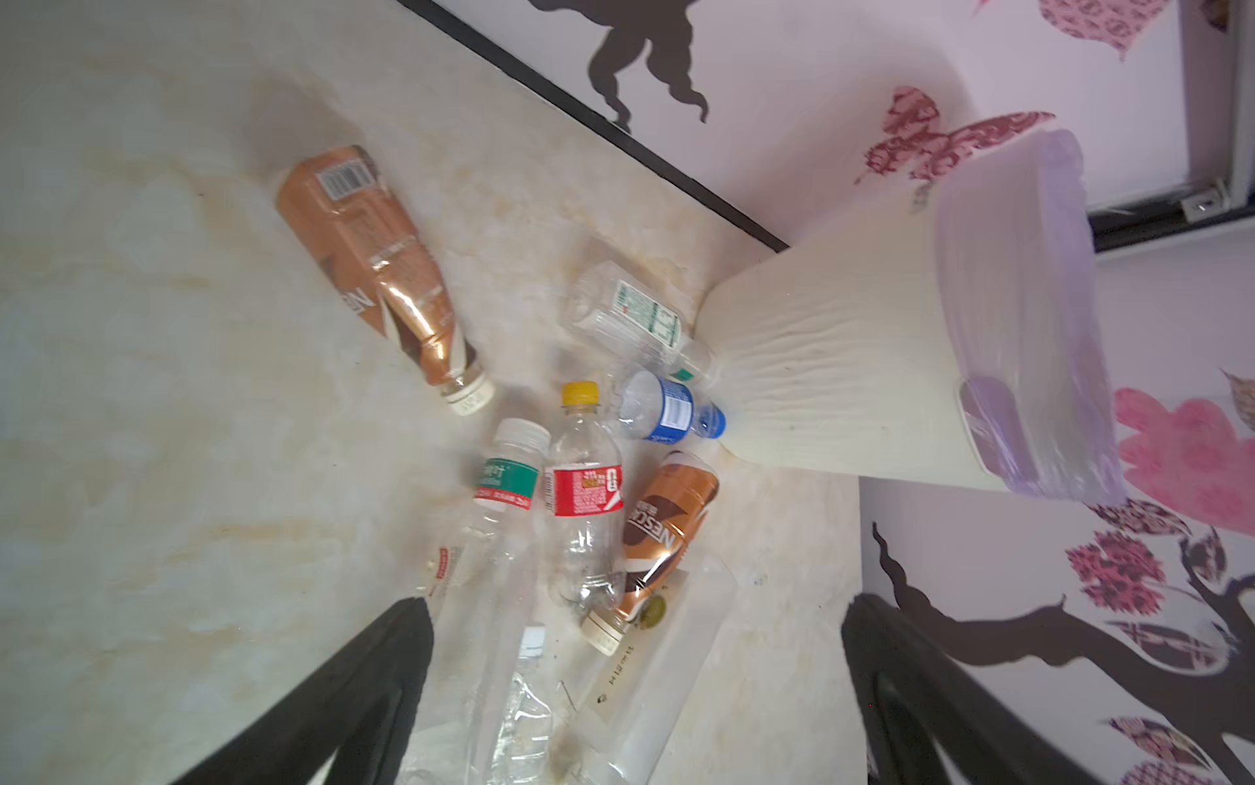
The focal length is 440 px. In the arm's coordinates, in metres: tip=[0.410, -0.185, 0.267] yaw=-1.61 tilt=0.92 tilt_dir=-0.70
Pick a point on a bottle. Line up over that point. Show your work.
Bottle: at (585, 464)
Where the gripper would land: (388, 525)
Gap right in the image ≈ 0.117 m
Gap up in the image ≈ 0.037 m
Image right, in the arm's axes = (cos(yaw), sin(yaw)) = (cos(-1.61), sin(-1.61)) = (-0.039, -0.999)
Image up, in the arm's axes = (-sin(yaw), cos(yaw)) = (0.999, -0.039)
Move = gap right × image right + gap up × image up = 0.117 × (-0.039, -0.999) + 0.037 × (0.999, -0.039) = (0.032, -0.118) m
Goal = tip + move = (0.410, -0.185) + (0.032, -0.118) = (0.442, -0.303) m
Distance to move = √(0.032² + (-0.118)²) = 0.122 m
Lined up to begin with (within 0.02 m)? 0.122 ≥ 0.02, so no
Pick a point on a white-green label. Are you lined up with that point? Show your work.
White-green label: at (638, 306)
Where the gripper would land: (388, 525)
Gap right in the image ≈ 0.160 m
Gap up in the image ≈ 0.158 m
Image right, in the arm's axes = (cos(yaw), sin(yaw)) = (cos(-1.61), sin(-1.61)) = (-0.039, -0.999)
Image up, in the arm's axes = (-sin(yaw), cos(yaw)) = (0.999, -0.039)
Move = gap right × image right + gap up × image up = 0.160 × (-0.039, -0.999) + 0.158 × (0.999, -0.039) = (0.152, -0.166) m
Goal = tip + move = (0.410, -0.185) + (0.152, -0.166) = (0.562, -0.351) m
Distance to move = √(0.152² + (-0.166)²) = 0.225 m
Lined up (within 0.02 m)? 0.225 ≥ 0.02, so no
